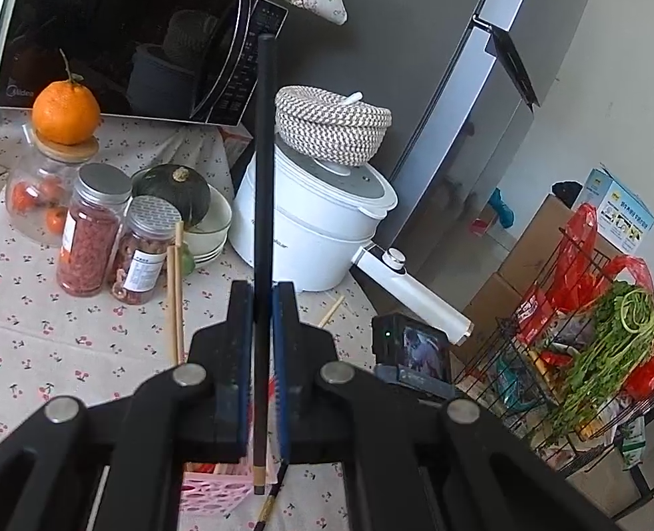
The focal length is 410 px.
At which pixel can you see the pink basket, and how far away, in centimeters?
[211,493], 26.3 centimeters

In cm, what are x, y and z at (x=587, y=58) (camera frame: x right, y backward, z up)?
(195.7, -223.4, 132.8)

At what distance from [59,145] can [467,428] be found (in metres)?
0.469

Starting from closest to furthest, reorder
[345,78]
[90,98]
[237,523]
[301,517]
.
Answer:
[237,523], [301,517], [90,98], [345,78]

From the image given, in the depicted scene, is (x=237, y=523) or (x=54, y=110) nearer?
(x=237, y=523)

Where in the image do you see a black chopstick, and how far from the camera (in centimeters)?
(265, 172), 11.1 centimeters

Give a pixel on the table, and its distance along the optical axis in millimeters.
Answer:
(25,337), 318 millimeters

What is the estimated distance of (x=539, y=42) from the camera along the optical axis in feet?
2.501

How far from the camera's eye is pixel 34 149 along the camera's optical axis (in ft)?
1.215

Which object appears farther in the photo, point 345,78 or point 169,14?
point 345,78

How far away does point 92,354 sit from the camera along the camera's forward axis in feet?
1.168

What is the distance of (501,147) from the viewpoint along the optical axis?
1061 mm

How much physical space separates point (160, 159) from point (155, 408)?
2.269 ft

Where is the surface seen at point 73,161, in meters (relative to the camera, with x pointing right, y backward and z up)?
(-0.280, -0.382, 0.108)

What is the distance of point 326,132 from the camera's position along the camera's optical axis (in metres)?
0.531

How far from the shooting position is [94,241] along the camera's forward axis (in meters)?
0.360

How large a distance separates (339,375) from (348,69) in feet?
2.592

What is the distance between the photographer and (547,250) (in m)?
1.122

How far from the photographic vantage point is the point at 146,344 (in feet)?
1.340

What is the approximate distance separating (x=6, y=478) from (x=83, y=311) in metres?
0.396
